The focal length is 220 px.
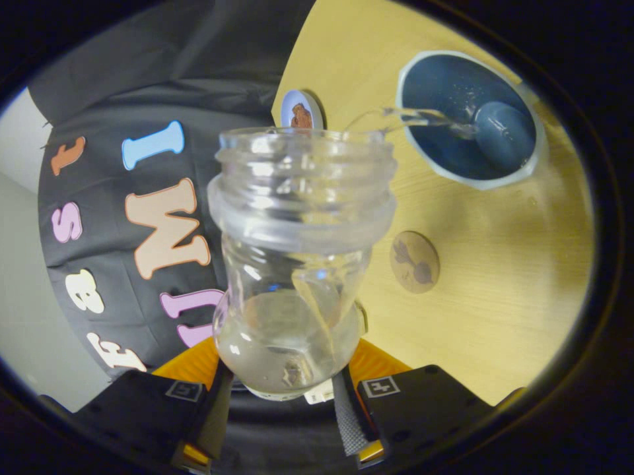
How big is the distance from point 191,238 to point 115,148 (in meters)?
0.607

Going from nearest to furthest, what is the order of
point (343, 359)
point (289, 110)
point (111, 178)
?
1. point (343, 359)
2. point (289, 110)
3. point (111, 178)

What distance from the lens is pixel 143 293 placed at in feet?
1.998

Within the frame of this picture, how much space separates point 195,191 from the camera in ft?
2.150

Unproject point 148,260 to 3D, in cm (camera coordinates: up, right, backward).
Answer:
(-9.4, -61.2, -61.3)

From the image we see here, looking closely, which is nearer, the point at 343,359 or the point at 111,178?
the point at 343,359

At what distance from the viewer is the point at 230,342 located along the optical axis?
8.5cm

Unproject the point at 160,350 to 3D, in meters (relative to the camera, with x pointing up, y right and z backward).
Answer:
(-0.570, -0.657, -0.630)

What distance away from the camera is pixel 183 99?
0.577 m

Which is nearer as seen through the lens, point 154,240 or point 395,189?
point 395,189

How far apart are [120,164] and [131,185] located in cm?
14.1

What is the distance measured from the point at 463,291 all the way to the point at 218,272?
0.723 meters

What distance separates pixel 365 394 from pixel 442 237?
0.204 meters

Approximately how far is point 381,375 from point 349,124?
34.8 cm

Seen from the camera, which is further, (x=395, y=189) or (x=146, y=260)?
(x=146, y=260)

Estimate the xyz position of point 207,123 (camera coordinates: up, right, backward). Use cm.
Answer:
(50.4, -38.6, -62.8)

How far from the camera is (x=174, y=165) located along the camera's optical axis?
0.623m

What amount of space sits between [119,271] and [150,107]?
2.673 ft

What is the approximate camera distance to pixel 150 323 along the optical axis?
61.8 cm

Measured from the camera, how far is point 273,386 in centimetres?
7.8

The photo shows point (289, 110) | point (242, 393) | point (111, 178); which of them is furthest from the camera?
point (242, 393)

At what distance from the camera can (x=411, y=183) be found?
23.8cm

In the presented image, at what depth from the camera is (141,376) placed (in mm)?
50
